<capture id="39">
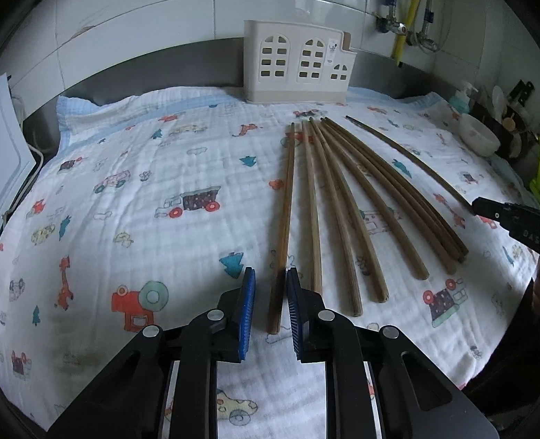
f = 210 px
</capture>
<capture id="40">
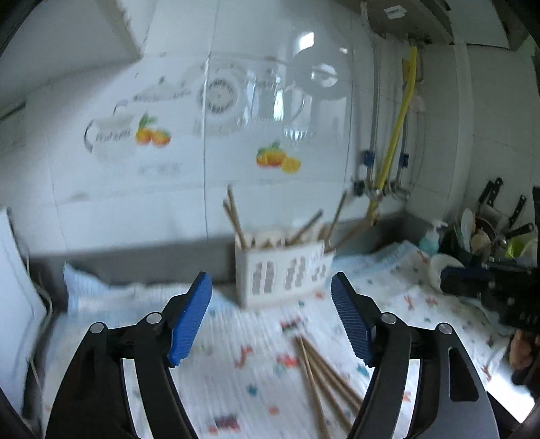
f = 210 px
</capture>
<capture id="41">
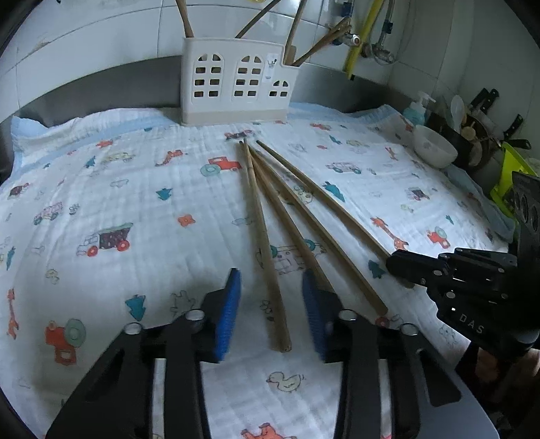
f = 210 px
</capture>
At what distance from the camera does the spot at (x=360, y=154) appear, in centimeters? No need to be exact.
32 centimeters
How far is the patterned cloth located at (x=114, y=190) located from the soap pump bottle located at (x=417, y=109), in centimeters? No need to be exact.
65 centimeters
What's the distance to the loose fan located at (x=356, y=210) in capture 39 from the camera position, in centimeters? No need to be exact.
16 centimeters
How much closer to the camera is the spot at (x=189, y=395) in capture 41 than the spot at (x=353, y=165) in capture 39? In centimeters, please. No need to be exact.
16 centimeters
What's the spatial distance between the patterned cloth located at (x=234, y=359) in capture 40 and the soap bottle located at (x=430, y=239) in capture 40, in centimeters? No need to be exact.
60 centimeters
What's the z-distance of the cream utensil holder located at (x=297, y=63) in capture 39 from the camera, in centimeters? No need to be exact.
26 centimeters
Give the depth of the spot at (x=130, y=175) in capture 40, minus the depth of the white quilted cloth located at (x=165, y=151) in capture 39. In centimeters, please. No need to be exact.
10 centimeters
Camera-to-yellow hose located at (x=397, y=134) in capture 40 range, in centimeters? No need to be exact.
44 centimeters
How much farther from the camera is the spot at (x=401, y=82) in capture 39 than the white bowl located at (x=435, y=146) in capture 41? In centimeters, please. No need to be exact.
8 centimeters
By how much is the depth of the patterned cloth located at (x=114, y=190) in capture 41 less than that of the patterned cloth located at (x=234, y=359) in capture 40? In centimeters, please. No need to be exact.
10 centimeters
